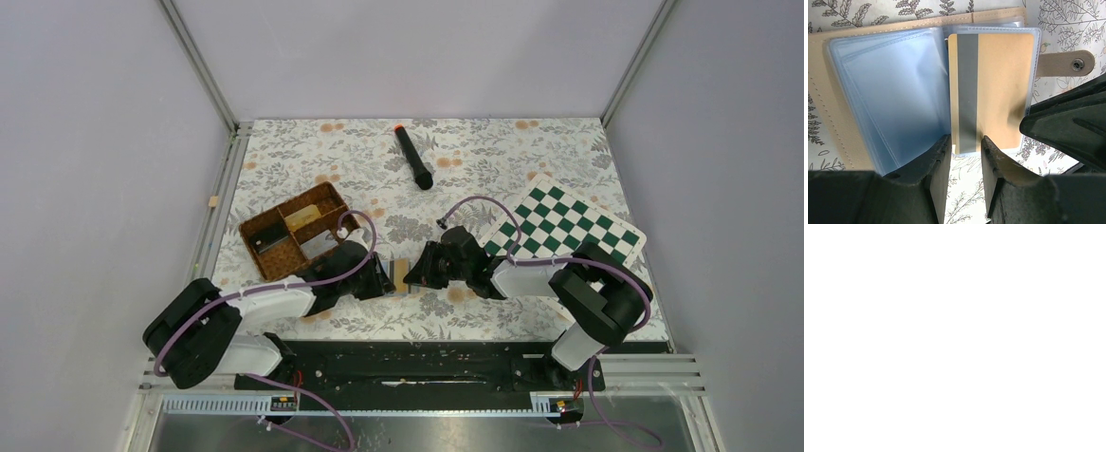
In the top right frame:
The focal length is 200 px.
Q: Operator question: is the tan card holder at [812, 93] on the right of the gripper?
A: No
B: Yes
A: A
